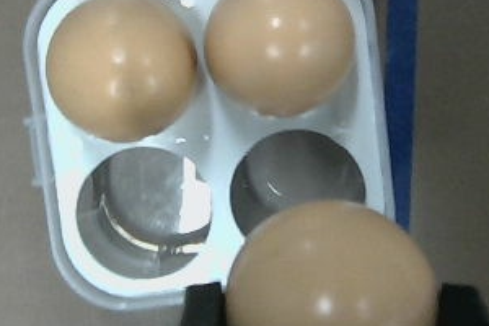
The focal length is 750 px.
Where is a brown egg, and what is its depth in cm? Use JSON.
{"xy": [119, 59], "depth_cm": 19.5}
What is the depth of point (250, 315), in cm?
14.0
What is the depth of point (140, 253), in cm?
23.6
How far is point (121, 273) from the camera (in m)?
0.230
